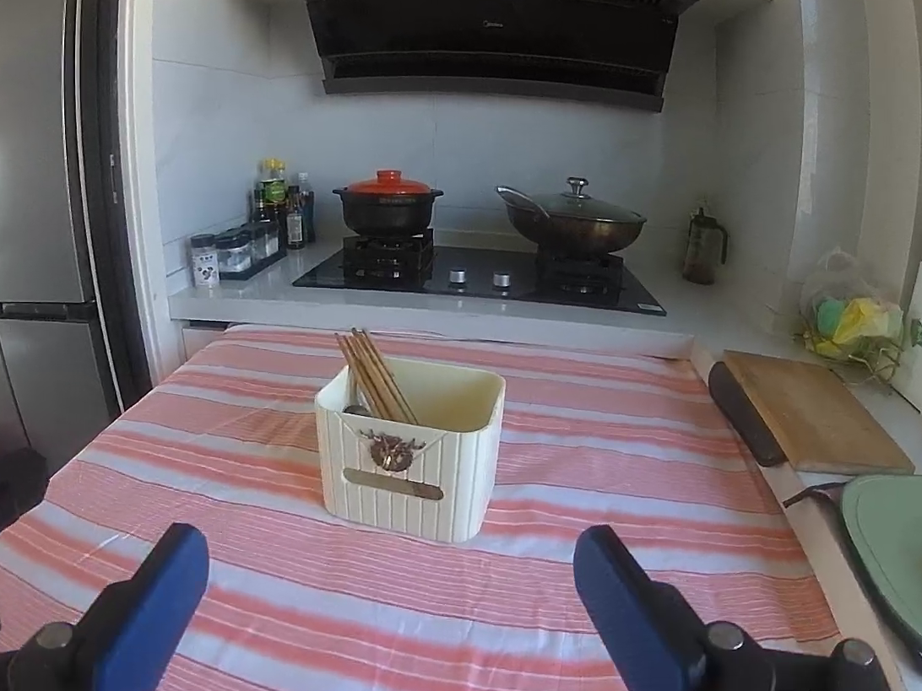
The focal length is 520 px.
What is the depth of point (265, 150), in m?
1.35
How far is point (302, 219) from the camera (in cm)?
136.7
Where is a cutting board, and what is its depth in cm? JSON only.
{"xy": [817, 421], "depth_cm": 49.9}
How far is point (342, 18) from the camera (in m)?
1.02
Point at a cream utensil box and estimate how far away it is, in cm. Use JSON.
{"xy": [423, 482], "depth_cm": 44.9}
